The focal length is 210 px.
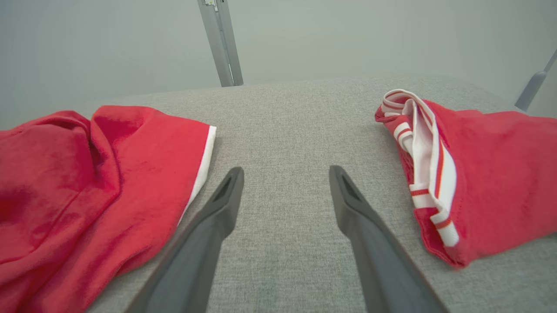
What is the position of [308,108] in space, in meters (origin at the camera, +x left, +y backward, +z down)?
(-0.041, -0.280, -0.062)

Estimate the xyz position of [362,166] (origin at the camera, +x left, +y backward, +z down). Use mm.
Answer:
(-77, -194, 10)

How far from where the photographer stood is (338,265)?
0.14m

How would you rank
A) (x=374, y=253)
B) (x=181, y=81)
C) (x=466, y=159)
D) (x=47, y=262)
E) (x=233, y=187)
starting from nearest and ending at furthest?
(x=374, y=253) < (x=233, y=187) < (x=47, y=262) < (x=466, y=159) < (x=181, y=81)

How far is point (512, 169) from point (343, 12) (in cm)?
57.3

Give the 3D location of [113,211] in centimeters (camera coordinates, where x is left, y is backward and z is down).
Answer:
(11.5, -14.8, 4.0)

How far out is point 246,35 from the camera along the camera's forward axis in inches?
23.96

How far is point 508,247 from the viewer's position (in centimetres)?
12.1

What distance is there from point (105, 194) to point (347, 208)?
0.17 metres

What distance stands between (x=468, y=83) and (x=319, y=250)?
38.9cm

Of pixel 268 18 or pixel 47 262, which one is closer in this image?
pixel 47 262

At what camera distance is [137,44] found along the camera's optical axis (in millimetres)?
617

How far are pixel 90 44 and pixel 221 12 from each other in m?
0.42

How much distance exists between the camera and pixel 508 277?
120 mm

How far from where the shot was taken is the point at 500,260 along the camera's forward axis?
128mm

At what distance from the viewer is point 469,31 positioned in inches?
22.43

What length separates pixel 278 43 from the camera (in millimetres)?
619

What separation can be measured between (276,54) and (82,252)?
2.095 feet

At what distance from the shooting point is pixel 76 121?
0.594 ft

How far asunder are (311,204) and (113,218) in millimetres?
141

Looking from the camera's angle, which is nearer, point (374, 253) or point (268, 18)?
point (374, 253)

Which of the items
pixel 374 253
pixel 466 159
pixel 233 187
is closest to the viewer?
pixel 374 253

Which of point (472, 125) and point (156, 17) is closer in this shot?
point (472, 125)
